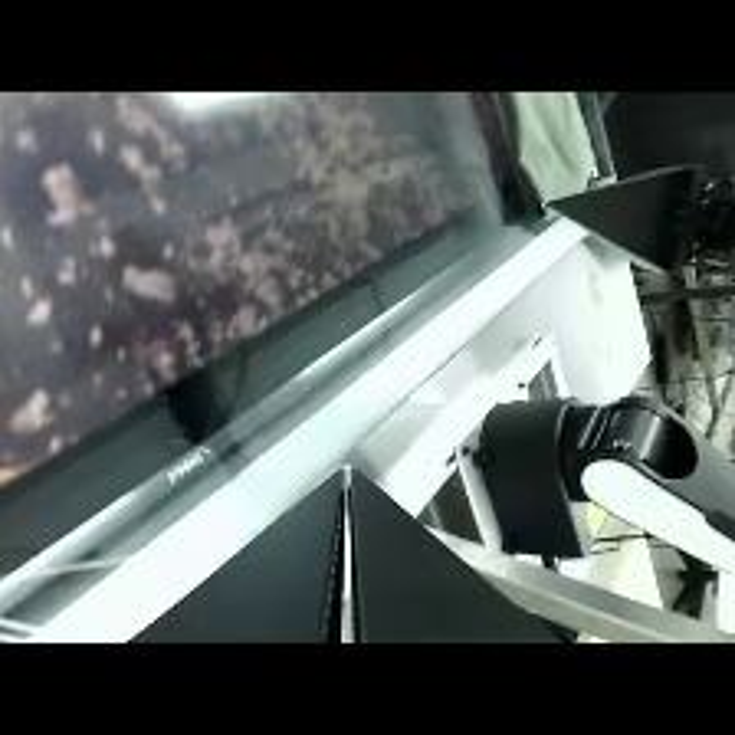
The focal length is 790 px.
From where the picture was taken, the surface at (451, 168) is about 746 millimetres away.
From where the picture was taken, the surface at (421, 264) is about 698 millimetres away.
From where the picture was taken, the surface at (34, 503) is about 398 millimetres away.
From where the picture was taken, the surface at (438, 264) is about 720 millimetres away.
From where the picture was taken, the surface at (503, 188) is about 829 millimetres away.
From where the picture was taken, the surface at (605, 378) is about 1010 millimetres away.
